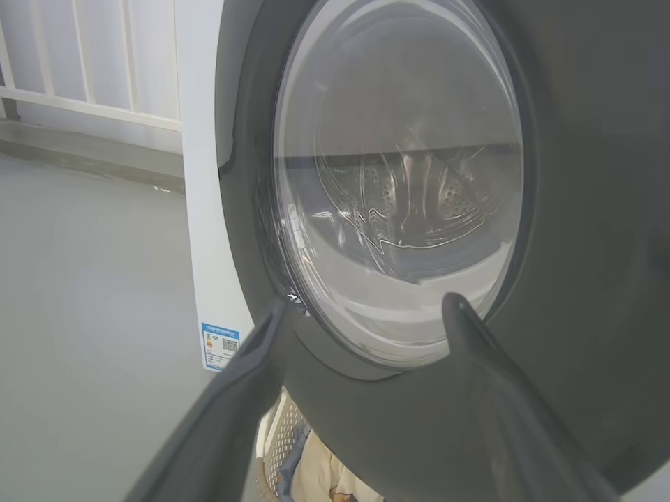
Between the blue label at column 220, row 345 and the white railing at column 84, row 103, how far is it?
133.1 cm

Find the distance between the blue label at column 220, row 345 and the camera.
62.3 cm

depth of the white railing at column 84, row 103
143.5 cm

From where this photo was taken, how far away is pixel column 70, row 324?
76.6 cm

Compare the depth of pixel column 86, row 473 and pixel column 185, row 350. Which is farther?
pixel column 185, row 350

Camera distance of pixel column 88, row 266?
95.1 cm

